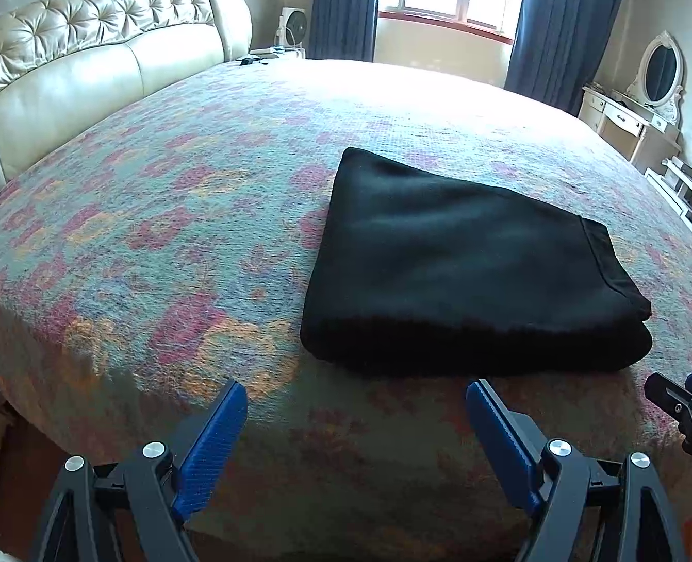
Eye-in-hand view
Of the pair the point at 585,356 and the point at 290,477, the one farther out is the point at 585,356.
The point at 409,539 has a depth from the camera of 13.5 centimetres.
From the lens, the point at 364,157 is about 33.4 centimetres away.
